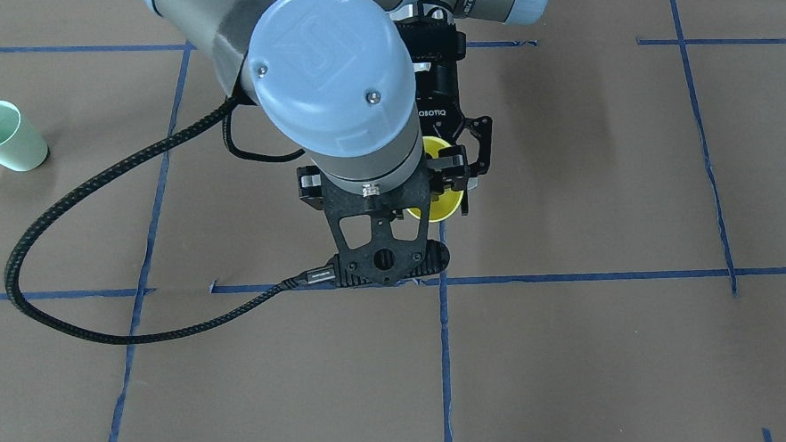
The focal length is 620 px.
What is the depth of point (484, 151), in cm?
65.3
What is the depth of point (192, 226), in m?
0.851
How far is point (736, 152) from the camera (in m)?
0.937
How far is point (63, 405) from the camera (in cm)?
75.2
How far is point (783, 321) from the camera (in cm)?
83.4
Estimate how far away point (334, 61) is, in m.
0.291
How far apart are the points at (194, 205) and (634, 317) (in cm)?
62.7
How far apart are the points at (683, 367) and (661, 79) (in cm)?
45.6
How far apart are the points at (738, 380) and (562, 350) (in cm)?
22.9
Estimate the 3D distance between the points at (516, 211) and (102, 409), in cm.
58.1
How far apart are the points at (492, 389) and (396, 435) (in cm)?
13.0
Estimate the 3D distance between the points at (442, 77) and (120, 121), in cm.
56.9
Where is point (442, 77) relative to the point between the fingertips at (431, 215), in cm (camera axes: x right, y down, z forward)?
1.2, -14.4, -0.6
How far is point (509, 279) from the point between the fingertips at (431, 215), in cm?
22.9
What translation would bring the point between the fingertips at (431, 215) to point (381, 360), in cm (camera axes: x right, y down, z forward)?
-7.6, 18.7, 13.7
